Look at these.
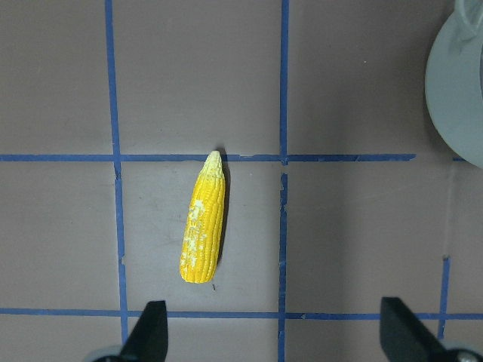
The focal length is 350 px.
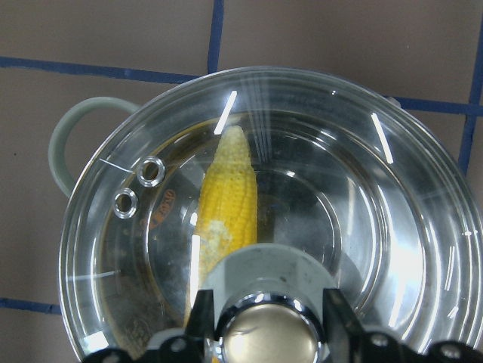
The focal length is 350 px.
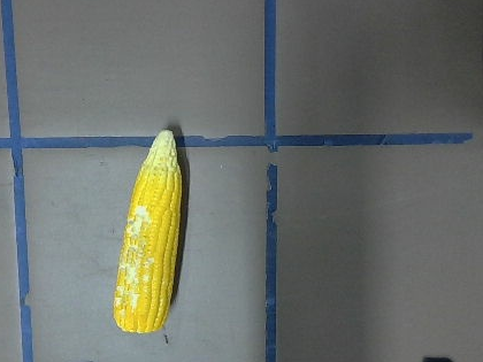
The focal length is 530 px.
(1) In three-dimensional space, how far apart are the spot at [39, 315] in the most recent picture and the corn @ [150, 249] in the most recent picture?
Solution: 148 millimeters.
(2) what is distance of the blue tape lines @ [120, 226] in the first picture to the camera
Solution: 517 millimeters.
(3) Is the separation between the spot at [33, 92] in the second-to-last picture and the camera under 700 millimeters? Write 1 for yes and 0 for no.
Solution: 1
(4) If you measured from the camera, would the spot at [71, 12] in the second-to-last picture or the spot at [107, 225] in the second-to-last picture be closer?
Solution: The spot at [107, 225] in the second-to-last picture.
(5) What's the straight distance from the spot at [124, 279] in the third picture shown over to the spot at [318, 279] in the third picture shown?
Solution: 183 millimeters.
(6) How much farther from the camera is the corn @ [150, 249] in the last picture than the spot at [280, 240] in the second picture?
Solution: 171 millimeters.
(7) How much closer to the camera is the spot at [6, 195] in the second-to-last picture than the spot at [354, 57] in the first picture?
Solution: 132 millimeters.
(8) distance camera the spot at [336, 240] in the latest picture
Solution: 512 millimeters.
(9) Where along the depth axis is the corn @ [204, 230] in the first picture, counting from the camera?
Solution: 467 millimeters.
